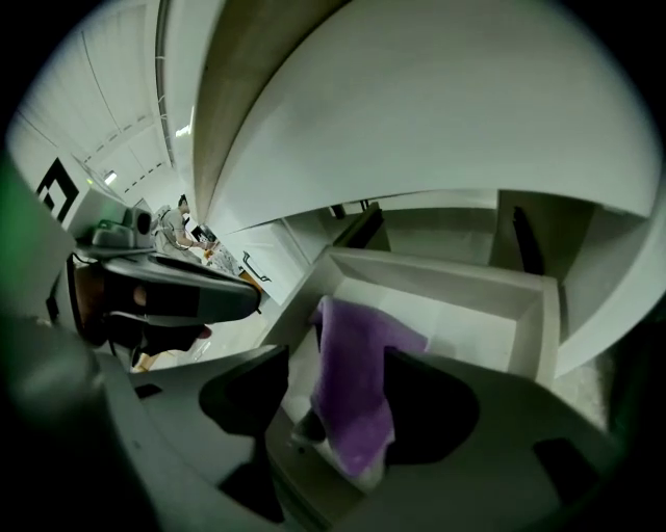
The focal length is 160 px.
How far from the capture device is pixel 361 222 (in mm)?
307

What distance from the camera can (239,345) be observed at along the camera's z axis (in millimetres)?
1001

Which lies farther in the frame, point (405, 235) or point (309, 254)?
point (405, 235)

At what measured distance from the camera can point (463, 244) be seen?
459 millimetres

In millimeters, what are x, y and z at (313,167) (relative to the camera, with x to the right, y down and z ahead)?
(-13, -62, 87)

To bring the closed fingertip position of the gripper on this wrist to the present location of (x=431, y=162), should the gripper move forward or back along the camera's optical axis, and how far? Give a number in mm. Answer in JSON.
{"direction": "back", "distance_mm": 55}

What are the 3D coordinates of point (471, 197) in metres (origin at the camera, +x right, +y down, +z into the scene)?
(0.411, -0.209, 0.357)

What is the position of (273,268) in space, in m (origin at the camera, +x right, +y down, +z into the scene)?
(-0.138, 0.002, 0.341)

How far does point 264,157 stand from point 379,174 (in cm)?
9.2

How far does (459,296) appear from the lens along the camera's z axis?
0.125 m

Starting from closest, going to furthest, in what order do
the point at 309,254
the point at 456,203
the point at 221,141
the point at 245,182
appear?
the point at 221,141 → the point at 245,182 → the point at 309,254 → the point at 456,203

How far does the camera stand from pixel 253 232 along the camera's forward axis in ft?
0.802

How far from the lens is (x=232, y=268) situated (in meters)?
0.899

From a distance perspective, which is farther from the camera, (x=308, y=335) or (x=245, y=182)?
(x=308, y=335)

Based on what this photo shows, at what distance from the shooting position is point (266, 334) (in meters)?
0.173

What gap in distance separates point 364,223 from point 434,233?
36.6cm

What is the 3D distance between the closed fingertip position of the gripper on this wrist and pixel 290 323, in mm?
102

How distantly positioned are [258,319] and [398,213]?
116.8cm

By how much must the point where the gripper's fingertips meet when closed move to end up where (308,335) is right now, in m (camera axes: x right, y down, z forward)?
(-0.029, 0.042, 0.103)

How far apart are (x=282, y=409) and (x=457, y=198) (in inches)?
25.25

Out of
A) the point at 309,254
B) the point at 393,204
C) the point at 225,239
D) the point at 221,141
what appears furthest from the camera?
the point at 393,204

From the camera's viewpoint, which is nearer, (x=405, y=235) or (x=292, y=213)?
(x=292, y=213)

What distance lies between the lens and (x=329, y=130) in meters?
0.064

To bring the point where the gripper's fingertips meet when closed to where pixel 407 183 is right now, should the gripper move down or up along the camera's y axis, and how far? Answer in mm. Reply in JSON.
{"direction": "up", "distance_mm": 93}

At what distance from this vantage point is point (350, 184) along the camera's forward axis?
83 mm

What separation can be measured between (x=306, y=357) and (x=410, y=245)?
53.6 cm

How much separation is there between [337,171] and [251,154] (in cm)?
8.7
